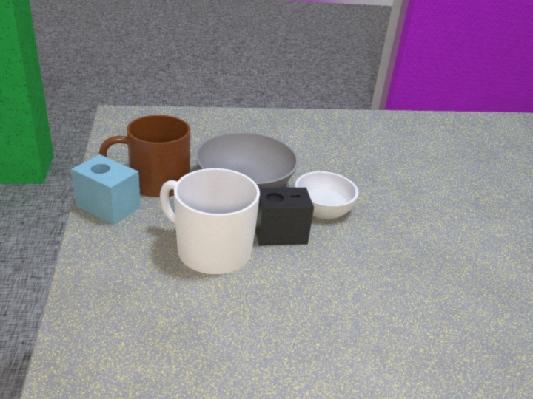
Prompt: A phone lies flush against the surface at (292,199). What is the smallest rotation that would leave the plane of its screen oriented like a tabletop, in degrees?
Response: 3°.

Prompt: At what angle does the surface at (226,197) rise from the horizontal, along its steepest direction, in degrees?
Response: 88°.

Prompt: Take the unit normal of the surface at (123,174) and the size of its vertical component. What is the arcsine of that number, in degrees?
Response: 90°.

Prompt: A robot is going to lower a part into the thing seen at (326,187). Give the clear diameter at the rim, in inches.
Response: 3in.

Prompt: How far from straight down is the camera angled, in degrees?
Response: 56°.

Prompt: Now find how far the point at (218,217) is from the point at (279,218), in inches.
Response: 4in.

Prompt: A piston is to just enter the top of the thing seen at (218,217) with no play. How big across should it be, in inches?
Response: 3in.

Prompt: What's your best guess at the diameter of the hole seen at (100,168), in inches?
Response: 1in.

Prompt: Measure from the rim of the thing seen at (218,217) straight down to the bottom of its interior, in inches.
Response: 3in.

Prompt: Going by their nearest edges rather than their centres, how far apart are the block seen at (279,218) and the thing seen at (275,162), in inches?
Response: 1in.

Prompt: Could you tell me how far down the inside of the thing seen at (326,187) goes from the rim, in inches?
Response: 1in.

